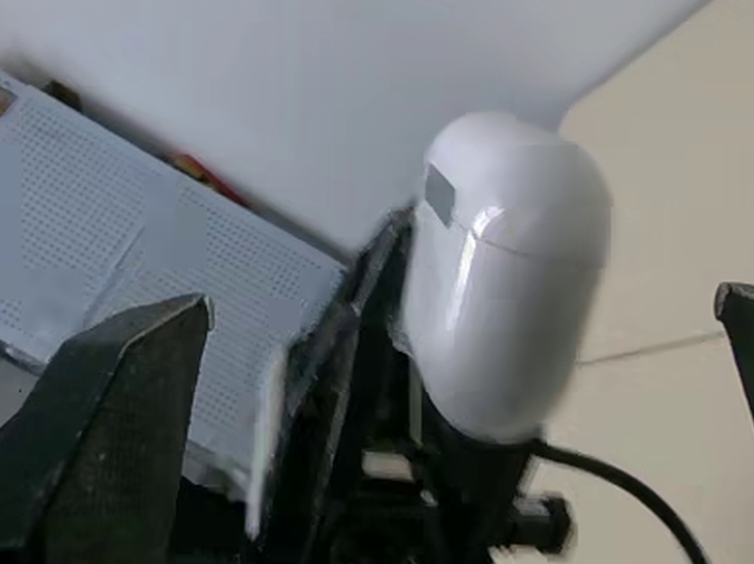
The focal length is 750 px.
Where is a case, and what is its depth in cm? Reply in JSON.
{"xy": [507, 265], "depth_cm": 9.6}
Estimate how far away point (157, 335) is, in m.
0.085
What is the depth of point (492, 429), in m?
0.114
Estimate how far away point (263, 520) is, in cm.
15.3
